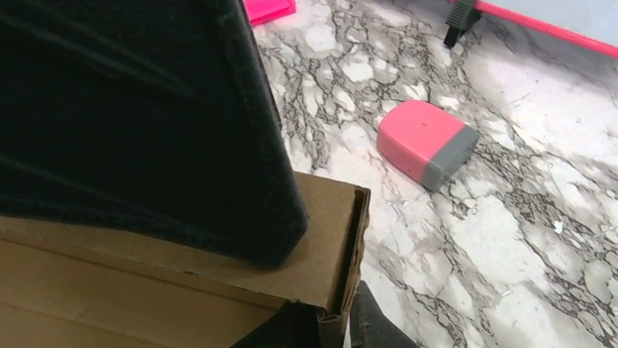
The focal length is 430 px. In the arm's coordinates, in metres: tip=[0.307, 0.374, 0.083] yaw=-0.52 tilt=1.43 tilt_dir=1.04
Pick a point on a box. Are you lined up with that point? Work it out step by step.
Box: at (56, 291)
Going straight down, the gripper lands at: (337, 289)
Gap right in the picture ≈ -0.128 m
Gap up in the picture ≈ 0.018 m
Picture right, in the arm's axes = (cos(yaw), sin(yaw)) = (cos(-0.52), sin(-0.52)) = (0.868, -0.497)
Picture up, in the arm's axes = (-sin(yaw), cos(yaw)) = (0.497, 0.868)
Move = gap right × picture right + gap up × picture up = -0.128 × (0.868, -0.497) + 0.018 × (0.497, 0.868) = (-0.102, 0.079) m
Target = tip + move = (0.307, 0.374) + (-0.102, 0.079) = (0.205, 0.453) m
Distance to move = √((-0.102)² + 0.079²) = 0.129 m
Lined up (within 0.02 m)? 0.129 ≥ 0.02, so no
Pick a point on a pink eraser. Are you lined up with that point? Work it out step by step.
Pink eraser: at (427, 142)
Going straight down, the gripper lands at: (337, 289)
Gap right in the picture ≈ 0.052 m
Gap up in the picture ≈ 0.113 m
Picture right, in the arm's axes = (cos(yaw), sin(yaw)) = (cos(-0.52), sin(-0.52)) = (0.868, -0.497)
Picture up, in the arm's axes = (-sin(yaw), cos(yaw)) = (0.497, 0.868)
Move = gap right × picture right + gap up × picture up = 0.052 × (0.868, -0.497) + 0.113 × (0.497, 0.868) = (0.101, 0.072) m
Target = tip + move = (0.307, 0.374) + (0.101, 0.072) = (0.408, 0.446) m
Distance to move = √(0.101² + 0.072²) = 0.124 m
Lined up (within 0.02 m)? 0.124 ≥ 0.02, so no
